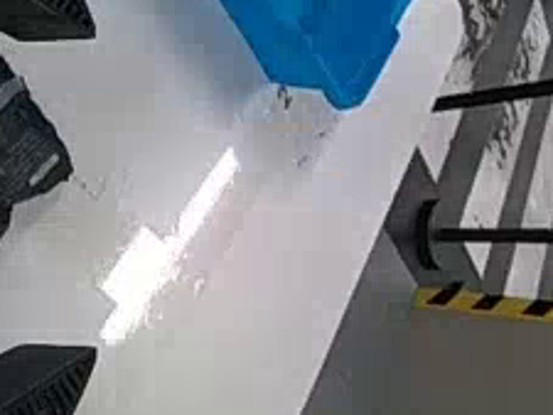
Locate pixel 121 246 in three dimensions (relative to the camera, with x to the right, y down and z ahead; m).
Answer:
(-0.096, 0.024, 0.336)

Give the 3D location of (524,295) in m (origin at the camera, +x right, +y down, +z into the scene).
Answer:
(1.593, 0.566, 3.387)

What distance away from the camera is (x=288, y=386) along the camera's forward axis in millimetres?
457

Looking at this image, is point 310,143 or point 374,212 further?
point 374,212

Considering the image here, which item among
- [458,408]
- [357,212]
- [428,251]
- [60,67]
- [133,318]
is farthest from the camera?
[428,251]

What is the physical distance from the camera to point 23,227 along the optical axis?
0.954 feet

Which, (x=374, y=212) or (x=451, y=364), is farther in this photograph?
(x=451, y=364)

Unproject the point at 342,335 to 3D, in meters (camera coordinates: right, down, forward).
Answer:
(0.226, 0.432, 1.819)

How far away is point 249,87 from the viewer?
42.3 cm

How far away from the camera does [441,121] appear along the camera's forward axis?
2.516 m

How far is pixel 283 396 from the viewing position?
17.85 inches

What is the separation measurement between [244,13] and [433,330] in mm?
1872

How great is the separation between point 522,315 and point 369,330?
21.55 inches

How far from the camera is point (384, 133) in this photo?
584 mm

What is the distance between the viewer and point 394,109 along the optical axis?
1.969ft

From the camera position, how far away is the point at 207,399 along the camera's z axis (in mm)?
389

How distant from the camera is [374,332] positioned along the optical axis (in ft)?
6.468

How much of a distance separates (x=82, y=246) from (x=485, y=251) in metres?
2.895

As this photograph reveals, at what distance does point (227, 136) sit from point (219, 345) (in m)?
0.155

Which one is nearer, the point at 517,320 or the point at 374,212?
the point at 374,212

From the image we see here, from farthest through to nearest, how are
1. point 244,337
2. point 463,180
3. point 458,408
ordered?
point 463,180 → point 458,408 → point 244,337

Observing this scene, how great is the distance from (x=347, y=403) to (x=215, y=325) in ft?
5.165

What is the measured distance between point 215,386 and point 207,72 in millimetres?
230
